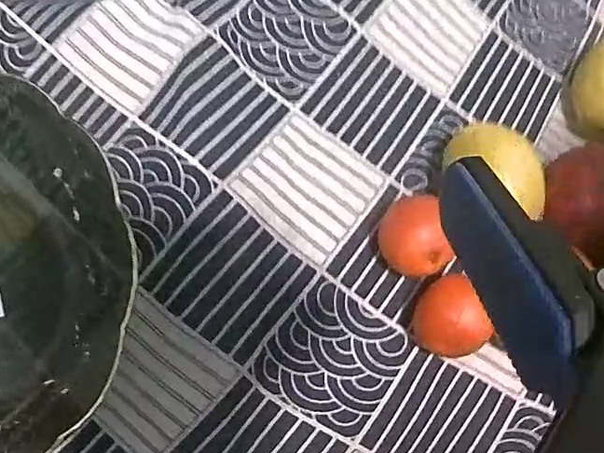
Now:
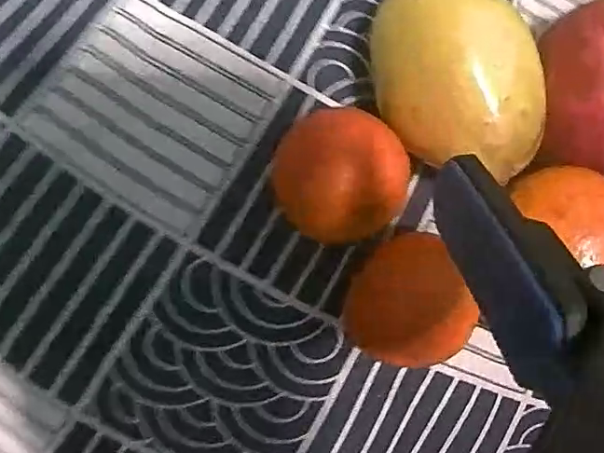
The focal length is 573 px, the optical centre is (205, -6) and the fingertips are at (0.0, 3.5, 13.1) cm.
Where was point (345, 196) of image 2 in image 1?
[419, 246]
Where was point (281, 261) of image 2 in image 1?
[376, 287]
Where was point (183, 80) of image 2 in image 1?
[325, 171]
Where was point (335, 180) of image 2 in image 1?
[414, 236]
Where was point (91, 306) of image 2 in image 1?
[258, 304]
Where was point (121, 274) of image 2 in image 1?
[279, 286]
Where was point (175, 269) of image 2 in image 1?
[312, 286]
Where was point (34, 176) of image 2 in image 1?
[233, 219]
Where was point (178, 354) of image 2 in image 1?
[309, 339]
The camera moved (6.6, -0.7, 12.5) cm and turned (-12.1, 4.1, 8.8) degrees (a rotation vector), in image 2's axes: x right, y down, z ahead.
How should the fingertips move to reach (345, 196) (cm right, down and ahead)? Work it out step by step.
Same point in image 1: (419, 246)
Lens distortion: too large to triangulate
Depth by eye ≈ 16.1 cm
Right of the camera ≈ 4.2 cm
Down from the camera ≈ 6.1 cm
From the fingertips = (right, down, depth) − fingertips = (4.2, 6.1, 16.1) − (0.0, 3.5, 13.1) = (4.2, 2.6, 3.0) cm
Would closing now pinch that exact spot? no
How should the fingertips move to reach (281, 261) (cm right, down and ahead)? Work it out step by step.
Same point in image 1: (376, 287)
Lens distortion: too large to triangulate
Depth by eye ≈ 18.5 cm
Right of the camera ≈ 2.7 cm
Down from the camera ≈ 9.4 cm
From the fingertips = (right, down, depth) − fingertips = (2.7, 9.4, 18.5) − (0.0, 3.5, 13.1) = (2.7, 5.9, 5.4) cm
Would closing now pinch that exact spot? no
